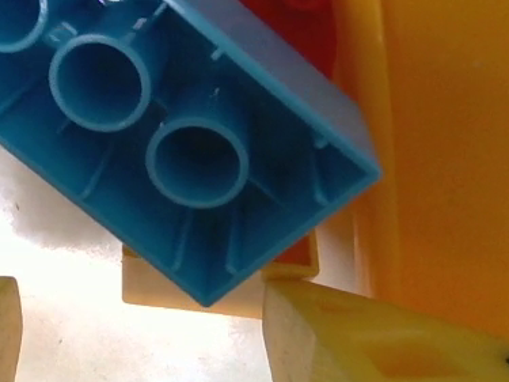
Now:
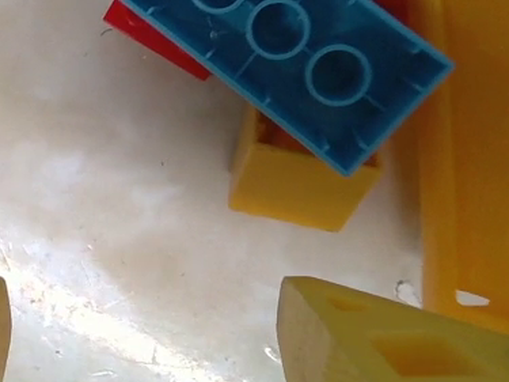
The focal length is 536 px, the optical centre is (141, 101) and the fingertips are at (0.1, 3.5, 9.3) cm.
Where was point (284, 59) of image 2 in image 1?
[114, 130]
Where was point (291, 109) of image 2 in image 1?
[139, 194]
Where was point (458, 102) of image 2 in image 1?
[407, 143]
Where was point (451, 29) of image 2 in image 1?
[397, 37]
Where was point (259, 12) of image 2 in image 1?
[66, 58]
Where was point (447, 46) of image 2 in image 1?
[389, 66]
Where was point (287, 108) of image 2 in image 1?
[132, 192]
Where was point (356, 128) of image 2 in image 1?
[235, 232]
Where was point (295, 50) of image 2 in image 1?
[130, 119]
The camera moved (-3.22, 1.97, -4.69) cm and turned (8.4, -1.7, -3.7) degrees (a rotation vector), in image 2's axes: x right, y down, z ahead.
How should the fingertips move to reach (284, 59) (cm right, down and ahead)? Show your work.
In image 1: (114, 130)
Lens distortion: small
With the camera's turn undone = (114, 130) rotated by (-8.4, 1.7, 3.7) degrees = (125, 209)
Parallax in x = 125 − 284 = -159 px
Pixels from centre = 125 − 141 = -16 px
Depth = (focal length × move right − pixels from centre × move ahead) ÷ parallax = (536 × (-3.22) − (-16) × (-4.69)) ÷ (-159) = (-1725.92 − 75.04) ÷ (-159) = -1800.96 ÷ (-159) = 11.3 cm
Right of the camera = (x − centre x) × depth ÷ focal length = (284 − 141) × 11.3 ÷ 536 = 3.0 cm
Down from the camera = (y − centre y) × depth ÷ focal length = (59 − 101) × 11.3 ÷ 536 = -0.9 cm
From the fingertips = (right, down, depth) − fingertips = (3.0, -0.9, 11.3) − (0.1, 3.5, 9.3) = (2.9, -4.4, 2.0) cm
If I closed now, would that point be between the fingertips? no
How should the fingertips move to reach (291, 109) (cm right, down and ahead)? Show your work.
In image 1: (139, 194)
Lens distortion: small
With the camera's turn undone = (139, 194) rotated by (-8.4, 1.7, 3.7) degrees = (146, 278)
Parallax in y = 278 − 109 = 169 px
Pixels from centre = 278 − 101 = 177 px
Depth = (focal length × move down − pixels from centre × move ahead) ÷ parallax = (536 × 1.97 − 177 × (-4.69)) ÷ 169 = (1055.92 − (-830.13)) ÷ 169 = 1886.05 ÷ 169 = 11.2 cm
Right of the camera = (x − centre x) × depth ÷ focal length = (291 − 141) × 11.2 ÷ 536 = 3.1 cm
Down from the camera = (y − centre y) × depth ÷ focal length = (109 − 101) × 11.2 ÷ 536 = 0.2 cm
From the fingertips = (right, down, depth) − fingertips = (3.1, 0.2, 11.2) − (0.1, 3.5, 9.3) = (3.0, -3.3, 1.9) cm
If I closed now, would that point be between the fingertips? no
